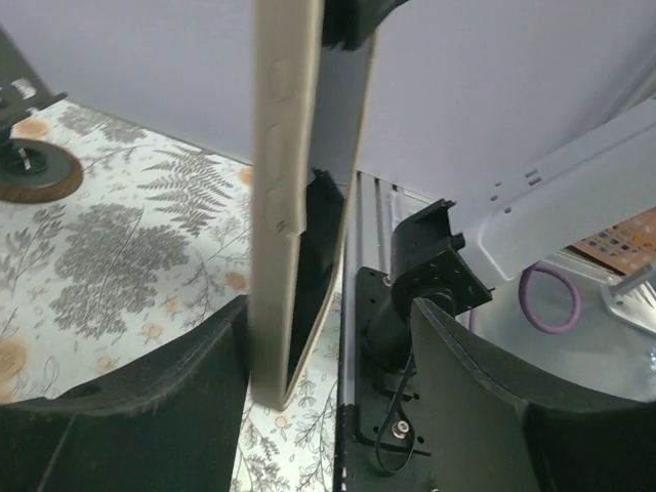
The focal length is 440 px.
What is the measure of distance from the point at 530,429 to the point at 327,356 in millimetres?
352

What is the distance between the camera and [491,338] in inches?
19.71

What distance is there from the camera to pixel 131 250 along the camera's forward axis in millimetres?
404

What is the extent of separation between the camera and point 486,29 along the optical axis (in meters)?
0.533

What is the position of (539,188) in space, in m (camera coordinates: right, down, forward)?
(0.139, -0.038, 0.283)

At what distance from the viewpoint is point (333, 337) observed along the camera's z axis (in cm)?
41.7

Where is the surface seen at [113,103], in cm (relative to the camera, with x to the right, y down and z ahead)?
(-27.5, -18.3, 57.1)

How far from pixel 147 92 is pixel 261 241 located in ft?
1.799

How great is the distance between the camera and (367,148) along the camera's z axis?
64.0 centimetres

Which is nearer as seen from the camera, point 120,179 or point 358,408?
point 358,408

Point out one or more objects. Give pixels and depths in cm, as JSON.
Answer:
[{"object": "phone", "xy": [282, 205], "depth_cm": 10.0}]

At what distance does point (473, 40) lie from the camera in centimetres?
54.2

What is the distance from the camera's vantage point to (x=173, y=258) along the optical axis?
0.415m

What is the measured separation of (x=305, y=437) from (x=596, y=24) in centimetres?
57.0

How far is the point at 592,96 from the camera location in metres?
0.578

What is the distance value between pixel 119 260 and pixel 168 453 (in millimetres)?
355

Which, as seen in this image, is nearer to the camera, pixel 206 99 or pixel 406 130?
pixel 206 99

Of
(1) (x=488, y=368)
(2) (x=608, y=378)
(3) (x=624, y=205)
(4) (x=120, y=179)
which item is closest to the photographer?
(1) (x=488, y=368)
